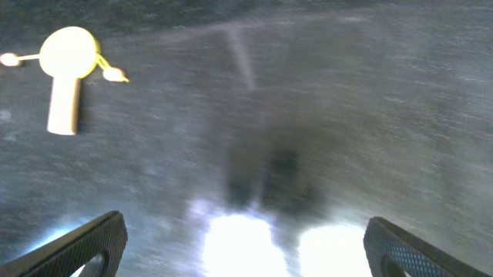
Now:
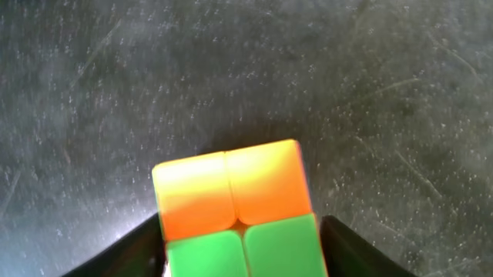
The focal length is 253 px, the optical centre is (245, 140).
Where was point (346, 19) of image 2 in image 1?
out of view
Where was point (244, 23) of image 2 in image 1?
out of view
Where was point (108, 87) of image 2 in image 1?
out of view
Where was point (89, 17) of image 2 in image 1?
out of view
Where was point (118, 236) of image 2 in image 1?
out of view
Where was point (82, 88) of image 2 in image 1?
out of view
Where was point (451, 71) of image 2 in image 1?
out of view
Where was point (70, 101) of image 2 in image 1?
out of view
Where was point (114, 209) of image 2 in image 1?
out of view
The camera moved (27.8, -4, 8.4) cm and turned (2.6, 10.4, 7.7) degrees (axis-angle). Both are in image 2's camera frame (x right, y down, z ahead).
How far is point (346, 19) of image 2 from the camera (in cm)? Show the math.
Match in image 1: out of view, so can't triangulate
Estimated depth ≈ 14.9 cm
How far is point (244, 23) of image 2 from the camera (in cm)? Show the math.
Match in image 1: out of view, so can't triangulate
Estimated depth ≈ 14.8 cm
